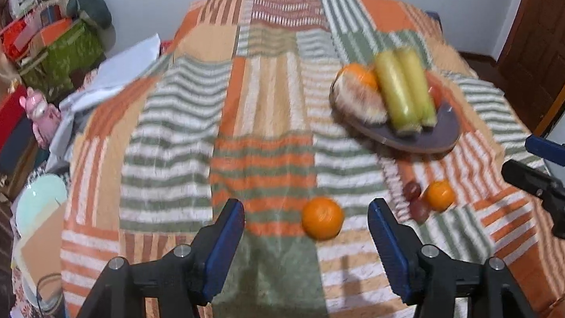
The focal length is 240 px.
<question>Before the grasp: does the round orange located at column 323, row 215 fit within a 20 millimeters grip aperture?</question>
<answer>no</answer>
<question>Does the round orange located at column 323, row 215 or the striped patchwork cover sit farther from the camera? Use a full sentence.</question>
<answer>As for the round orange located at column 323, row 215 and the striped patchwork cover, the farther away is the striped patchwork cover.</answer>
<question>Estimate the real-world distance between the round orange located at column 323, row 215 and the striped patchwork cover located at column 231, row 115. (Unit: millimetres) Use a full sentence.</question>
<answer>As the crow flies, the round orange located at column 323, row 215 to the striped patchwork cover located at column 231, row 115 is 165 millimeters.</answer>
